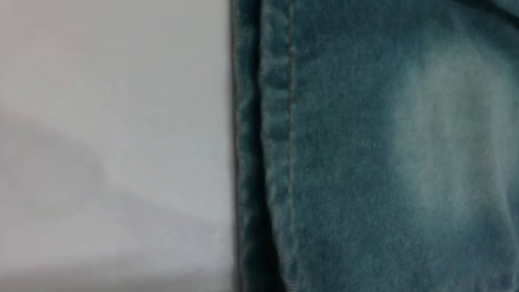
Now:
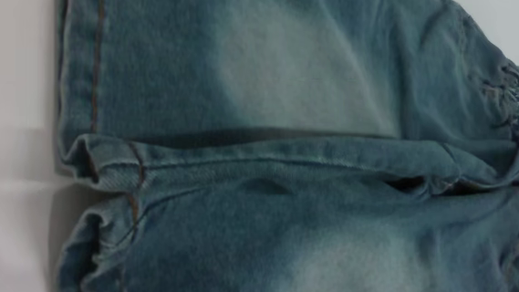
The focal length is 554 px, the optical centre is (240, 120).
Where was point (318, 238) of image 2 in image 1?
[450, 41]
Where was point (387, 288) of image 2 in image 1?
[495, 116]
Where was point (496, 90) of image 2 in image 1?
out of view
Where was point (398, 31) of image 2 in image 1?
out of view
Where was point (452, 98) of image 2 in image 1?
out of view
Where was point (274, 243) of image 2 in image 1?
[414, 26]
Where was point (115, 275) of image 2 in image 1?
out of view
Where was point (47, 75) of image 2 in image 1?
out of view
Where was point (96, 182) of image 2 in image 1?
out of view
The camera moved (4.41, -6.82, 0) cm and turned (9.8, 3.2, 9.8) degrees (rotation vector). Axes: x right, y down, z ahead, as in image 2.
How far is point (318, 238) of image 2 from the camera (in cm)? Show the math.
In image 1: (450, 41)
Lens distortion: small
Corrected for the turn = (450, 41) rotated by (-9.8, -3.2, -9.8) degrees = (405, 106)
Shift in y = 106 - 238 = -132 px
Pixels from centre = 106 - 120 = -14 px
Depth = (focal length * move down - pixels from centre * move ahead) / shift = (554 * (-6.82) - (-14) * 0) / (-132) = (-3778.28 - 0) / (-132) = -3778.28 / (-132) = 28.6 cm
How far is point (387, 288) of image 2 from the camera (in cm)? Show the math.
In image 1: (495, 116)
Lens distortion: small
Corrected for the turn = (495, 116) rotated by (-9.8, -3.2, -9.8) degrees = (464, 170)
Shift in y = 170 - 288 = -118 px
Pixels from centre = 170 - 120 = 50 px
Depth = (focal length * move down - pixels from centre * move ahead) / shift = (554 * (-6.82) - 50 * 0) / (-118) = (-3778.28 - 0) / (-118) = -3778.28 / (-118) = 32.0 cm
